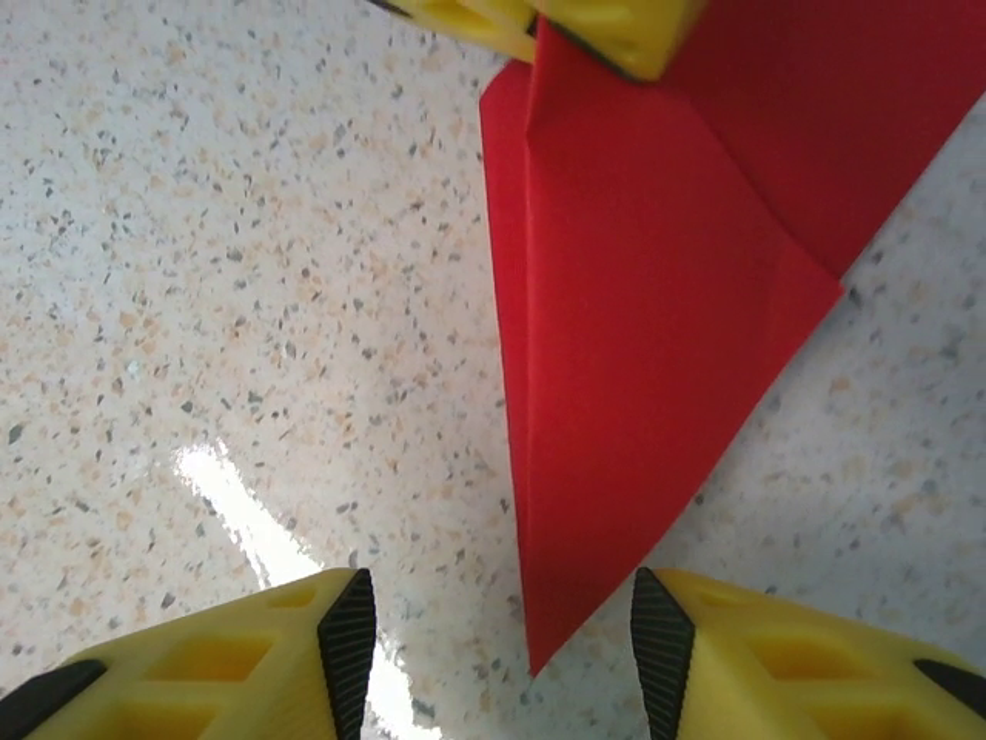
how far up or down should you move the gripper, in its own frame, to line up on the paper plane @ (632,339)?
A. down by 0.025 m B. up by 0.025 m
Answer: B. up by 0.025 m
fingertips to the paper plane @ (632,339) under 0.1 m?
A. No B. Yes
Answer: B. Yes
